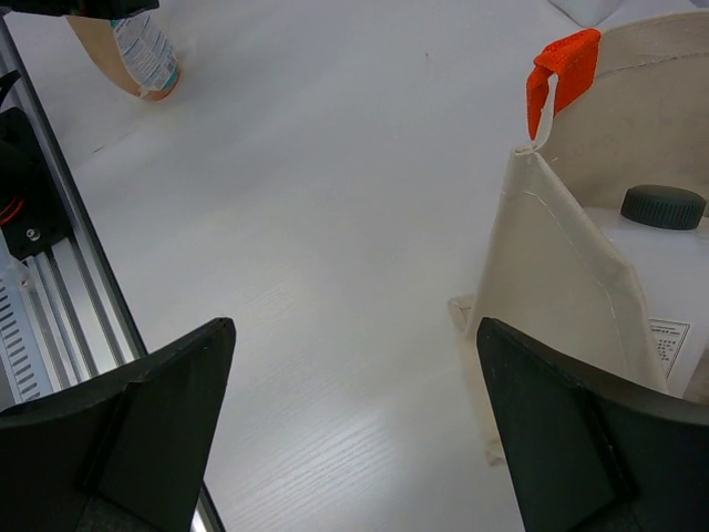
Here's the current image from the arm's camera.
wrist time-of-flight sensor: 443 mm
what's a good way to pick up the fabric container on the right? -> grip it by the orange loop or a fold of its rim and lift slowly, since the container inside makes it heavier.
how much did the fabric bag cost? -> can't tell that from the photo.
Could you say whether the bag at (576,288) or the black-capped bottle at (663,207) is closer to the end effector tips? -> bag
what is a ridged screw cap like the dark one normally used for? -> it closes a container so the contents don't spill out.
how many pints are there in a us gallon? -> 8 pints
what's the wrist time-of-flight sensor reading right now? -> it's reading 443 mm.
